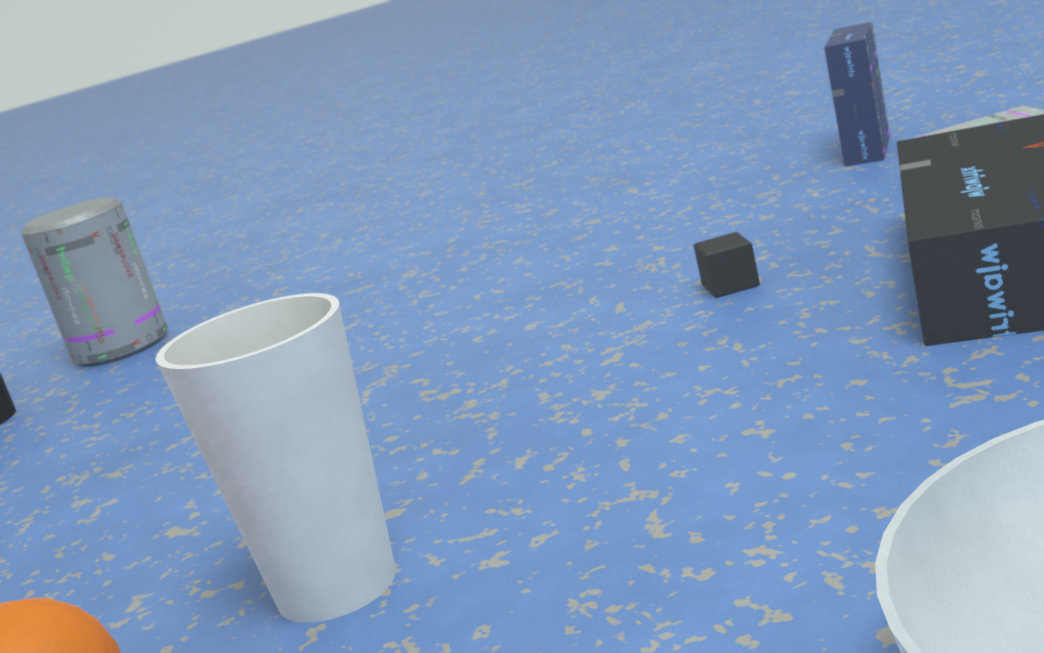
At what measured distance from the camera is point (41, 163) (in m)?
2.420

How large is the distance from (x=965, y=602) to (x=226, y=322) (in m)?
0.294

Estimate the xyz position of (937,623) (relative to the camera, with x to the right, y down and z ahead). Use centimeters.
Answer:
(11.5, 8.2, 34.2)

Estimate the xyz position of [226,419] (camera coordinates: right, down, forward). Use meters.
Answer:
(-0.106, 0.033, 0.444)

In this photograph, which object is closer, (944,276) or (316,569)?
(316,569)

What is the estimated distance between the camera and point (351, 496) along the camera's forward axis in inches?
18.47

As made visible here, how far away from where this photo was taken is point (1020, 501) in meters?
0.381

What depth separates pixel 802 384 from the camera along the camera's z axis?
571mm

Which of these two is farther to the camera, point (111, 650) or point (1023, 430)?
point (111, 650)

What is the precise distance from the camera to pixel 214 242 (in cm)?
123.7

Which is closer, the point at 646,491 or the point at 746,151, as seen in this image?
the point at 646,491

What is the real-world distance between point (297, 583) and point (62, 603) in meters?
0.087

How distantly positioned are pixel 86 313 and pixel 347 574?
498mm

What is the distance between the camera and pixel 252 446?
0.447 m

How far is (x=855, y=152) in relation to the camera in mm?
901

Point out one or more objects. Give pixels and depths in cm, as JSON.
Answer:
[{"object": "box", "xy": [857, 94], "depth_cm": 88.5}, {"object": "block", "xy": [727, 264], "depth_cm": 70.5}]

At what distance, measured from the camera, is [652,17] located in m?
2.123

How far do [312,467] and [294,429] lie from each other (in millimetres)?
17
